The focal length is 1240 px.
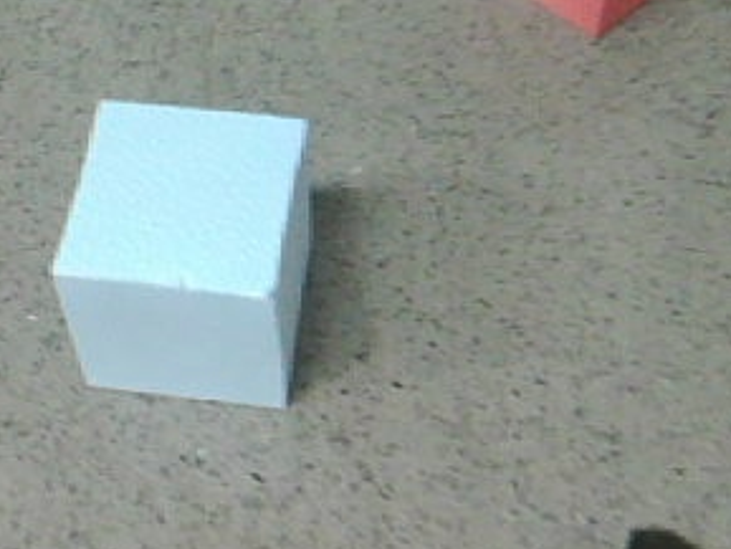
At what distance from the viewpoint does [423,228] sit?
1.298ft

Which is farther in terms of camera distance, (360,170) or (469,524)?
(360,170)

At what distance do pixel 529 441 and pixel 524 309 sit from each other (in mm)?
43

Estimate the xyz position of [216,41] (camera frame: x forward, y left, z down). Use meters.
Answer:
(0.441, 0.053, -0.083)

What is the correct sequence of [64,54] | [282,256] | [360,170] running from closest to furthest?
[282,256] → [360,170] → [64,54]

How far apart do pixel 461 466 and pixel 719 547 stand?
0.228 ft

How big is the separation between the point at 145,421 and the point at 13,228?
0.278 feet

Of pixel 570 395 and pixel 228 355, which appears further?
pixel 570 395

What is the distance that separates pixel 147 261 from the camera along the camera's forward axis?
0.32m

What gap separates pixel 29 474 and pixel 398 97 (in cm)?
17.6

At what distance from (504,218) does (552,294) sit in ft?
0.10

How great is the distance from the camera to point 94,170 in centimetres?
33.2

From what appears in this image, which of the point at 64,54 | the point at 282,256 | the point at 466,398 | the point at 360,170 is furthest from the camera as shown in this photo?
the point at 64,54

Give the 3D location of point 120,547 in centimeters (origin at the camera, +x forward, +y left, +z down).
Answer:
(33.6, 6.7, 7.5)

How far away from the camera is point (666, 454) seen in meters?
0.35

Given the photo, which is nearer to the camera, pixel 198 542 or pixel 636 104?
pixel 198 542

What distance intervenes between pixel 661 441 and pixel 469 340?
60 millimetres

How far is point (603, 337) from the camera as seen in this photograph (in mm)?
374

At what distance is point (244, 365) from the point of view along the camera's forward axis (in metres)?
0.34

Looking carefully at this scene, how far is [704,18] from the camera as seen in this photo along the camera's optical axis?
1.459 feet

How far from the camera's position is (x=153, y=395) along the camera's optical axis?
36.3 centimetres

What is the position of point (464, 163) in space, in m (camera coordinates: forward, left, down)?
(0.410, -0.032, -0.036)

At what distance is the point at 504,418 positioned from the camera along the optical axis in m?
0.36
